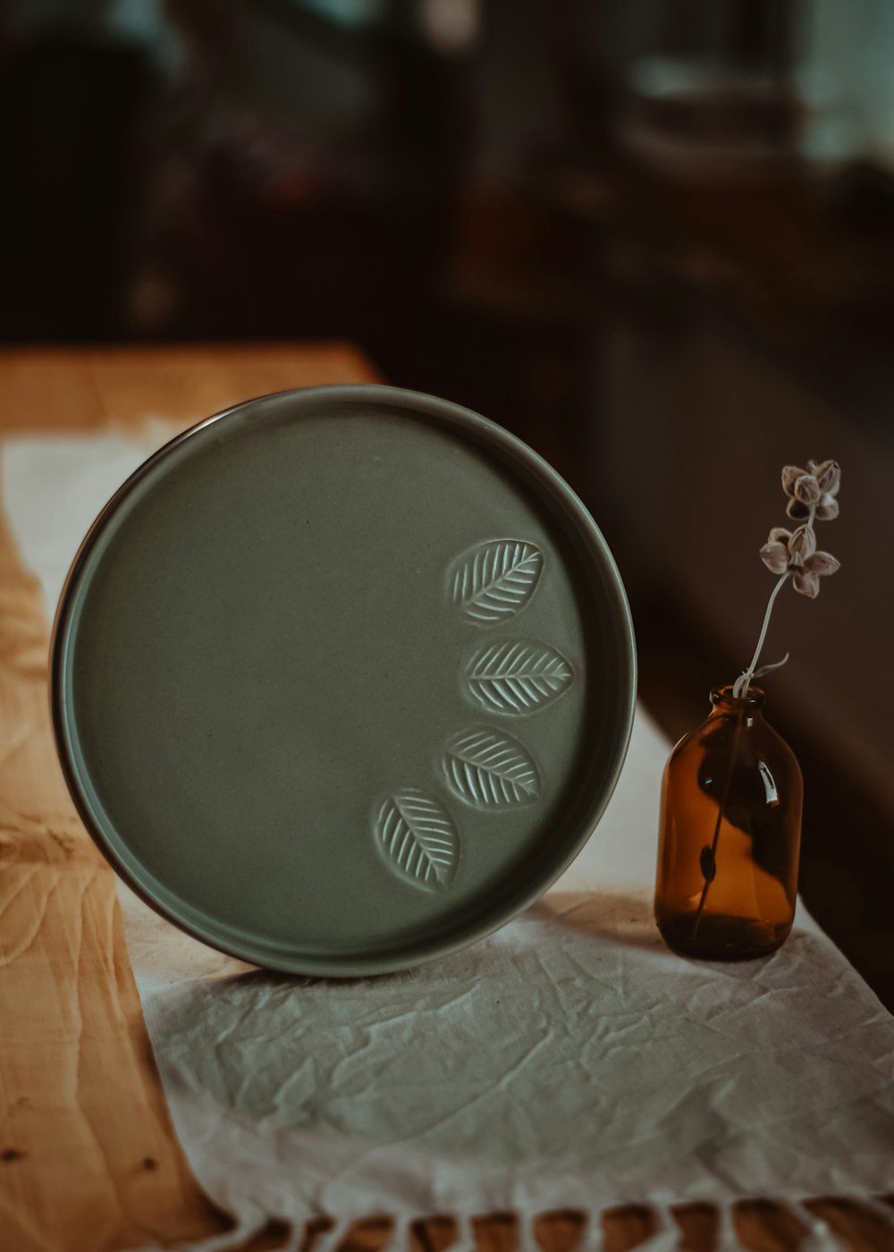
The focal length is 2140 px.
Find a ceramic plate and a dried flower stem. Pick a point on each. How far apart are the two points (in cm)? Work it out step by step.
Ceramic plate: pixel (343, 678), depth ≈ 85.9 cm
Dried flower stem: pixel (734, 747), depth ≈ 88.4 cm
Offset across the image ≈ 16.3 cm
Depth offset = 88.4 - 85.9 = 2.5 cm
Straight-line distance = √(offset across the image² + depth offset²) = √(16.3² + 2.5²) = 16.5 cm
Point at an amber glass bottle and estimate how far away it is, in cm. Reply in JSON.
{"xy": [730, 834], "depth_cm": 88.4}
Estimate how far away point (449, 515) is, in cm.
86.5
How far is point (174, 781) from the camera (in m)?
0.85
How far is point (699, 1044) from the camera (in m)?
0.85
